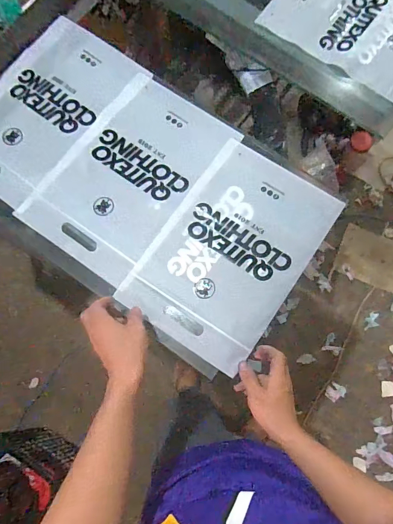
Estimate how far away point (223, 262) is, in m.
0.593
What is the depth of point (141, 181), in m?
0.629
